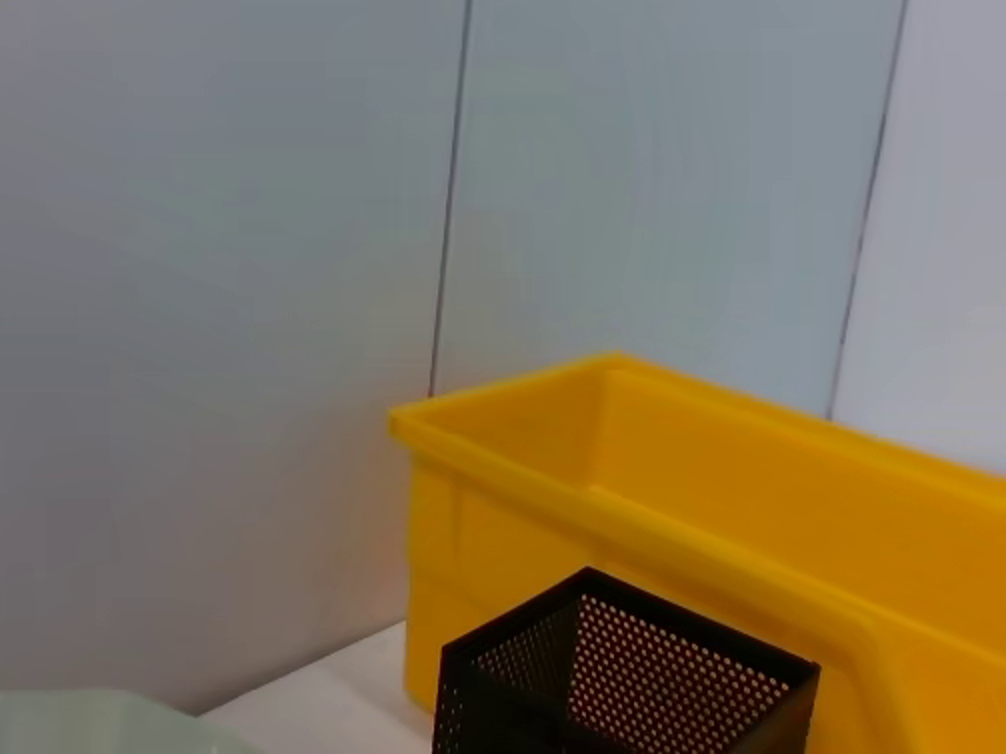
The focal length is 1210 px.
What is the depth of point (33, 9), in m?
0.36
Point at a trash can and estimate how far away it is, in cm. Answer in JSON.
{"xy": [725, 477], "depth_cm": 51.1}
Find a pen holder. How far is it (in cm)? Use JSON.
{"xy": [627, 675], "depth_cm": 36.1}
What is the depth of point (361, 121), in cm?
45.3
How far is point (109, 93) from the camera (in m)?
0.38
